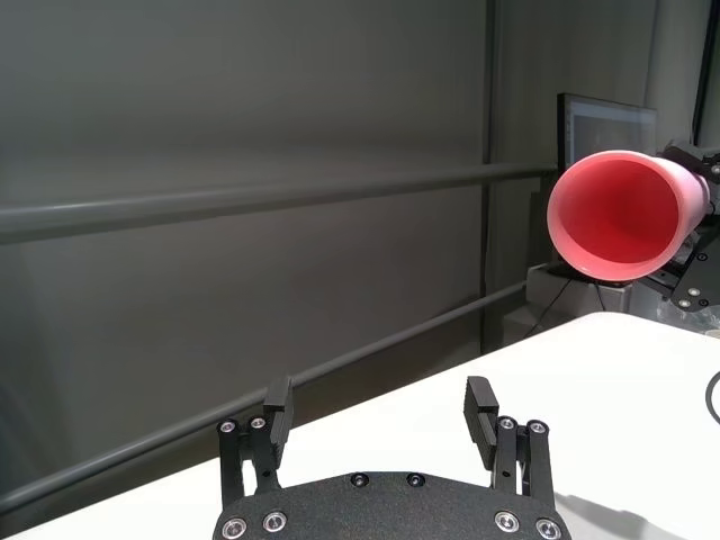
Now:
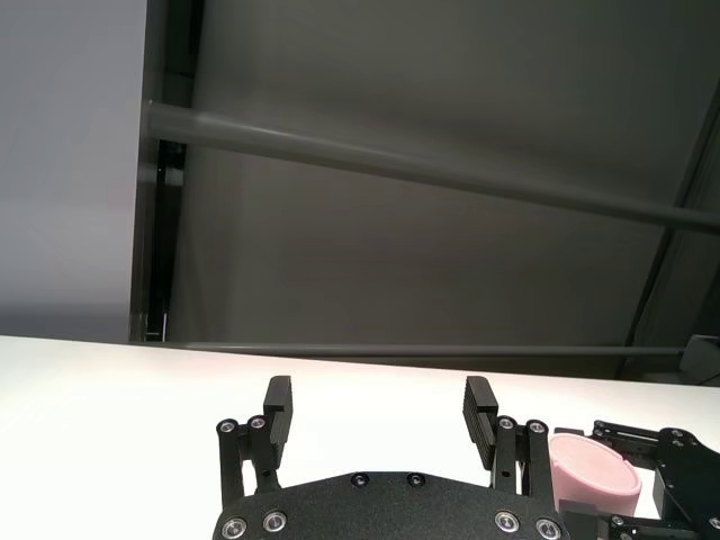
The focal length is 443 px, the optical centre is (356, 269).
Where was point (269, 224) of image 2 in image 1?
[83, 304]
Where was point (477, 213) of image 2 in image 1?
[315, 218]
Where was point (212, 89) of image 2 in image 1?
out of view
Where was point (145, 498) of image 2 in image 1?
out of view
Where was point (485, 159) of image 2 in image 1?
[306, 162]
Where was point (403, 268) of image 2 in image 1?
[258, 298]
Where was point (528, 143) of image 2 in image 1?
[342, 136]
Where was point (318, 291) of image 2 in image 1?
[172, 356]
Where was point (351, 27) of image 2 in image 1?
[110, 54]
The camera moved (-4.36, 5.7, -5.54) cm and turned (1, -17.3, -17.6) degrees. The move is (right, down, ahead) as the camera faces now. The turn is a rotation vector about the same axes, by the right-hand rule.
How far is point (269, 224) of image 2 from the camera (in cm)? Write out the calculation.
In image 1: (83, 304)
Lens distortion: small
Corrected for the turn = (83, 304) rotated by (-1, 17.3, 17.6) degrees = (242, 252)
Parallax in y = 252 - 224 = 28 px
Pixels from centre = 252 - 269 = -17 px
Depth = (focal length * move down - pixels from centre * move ahead) / parallax = (443 * 5.7 - (-17) * (-5.54)) / 28 = (2525.1 - 94.18) / 28 = 2430.92 / 28 = 86.8 cm
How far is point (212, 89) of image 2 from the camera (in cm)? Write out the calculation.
In image 1: out of view, so can't triangulate
Estimated depth ≈ 79.1 cm
